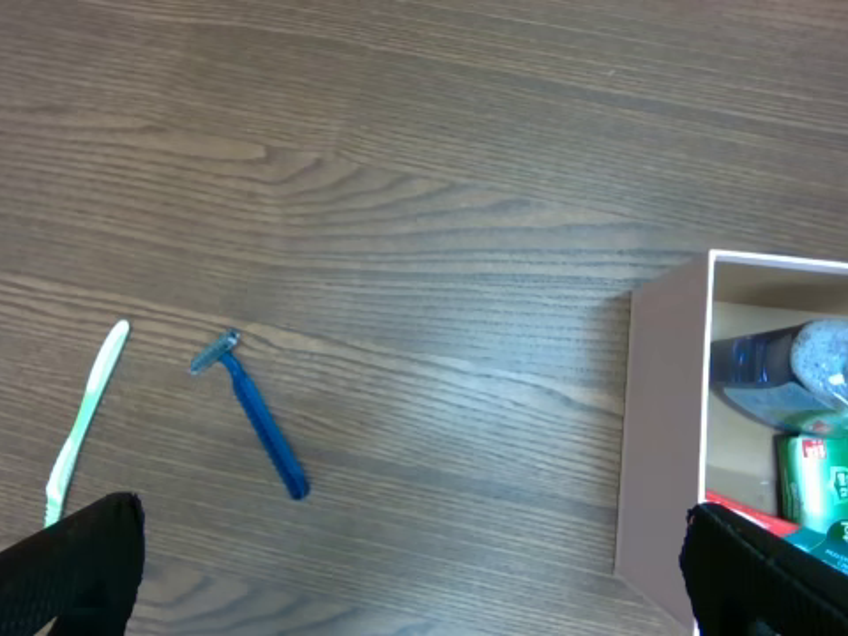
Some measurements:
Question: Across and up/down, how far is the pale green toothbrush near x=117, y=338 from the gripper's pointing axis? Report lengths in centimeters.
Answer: Move 19.6 centimeters left and 10.2 centimeters down.

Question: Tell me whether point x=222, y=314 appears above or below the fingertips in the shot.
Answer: In the shot, point x=222, y=314 is above the fingertips.

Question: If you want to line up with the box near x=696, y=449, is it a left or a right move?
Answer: It's right for the box near x=696, y=449.

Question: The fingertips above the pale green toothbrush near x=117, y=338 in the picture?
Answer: No.

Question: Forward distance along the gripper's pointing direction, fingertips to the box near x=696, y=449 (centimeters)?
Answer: Around 14.5 centimeters to go.

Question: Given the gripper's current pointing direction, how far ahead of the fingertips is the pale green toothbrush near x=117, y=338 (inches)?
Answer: I'd say 10.1 inches.

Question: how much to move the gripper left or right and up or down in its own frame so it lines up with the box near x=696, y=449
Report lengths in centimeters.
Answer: The gripper should go 13.2 centimeters right and 10.2 centimeters down.

